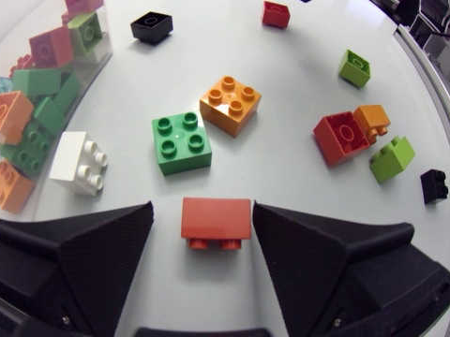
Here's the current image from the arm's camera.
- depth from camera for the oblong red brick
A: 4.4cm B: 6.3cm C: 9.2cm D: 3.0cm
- C
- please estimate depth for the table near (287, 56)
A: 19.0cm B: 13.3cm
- A
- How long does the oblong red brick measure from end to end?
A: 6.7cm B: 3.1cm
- B
